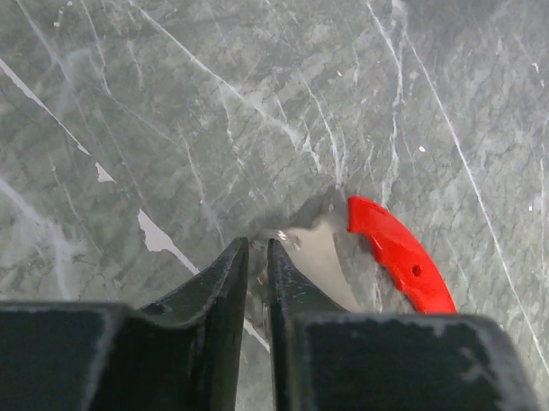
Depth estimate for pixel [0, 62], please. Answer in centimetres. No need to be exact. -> 15 centimetres.
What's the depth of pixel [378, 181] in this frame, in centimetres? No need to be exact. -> 22 centimetres.
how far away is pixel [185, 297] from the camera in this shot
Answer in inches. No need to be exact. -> 3 inches.
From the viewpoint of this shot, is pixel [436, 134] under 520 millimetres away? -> Yep.
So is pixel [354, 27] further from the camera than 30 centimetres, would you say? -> Nope.
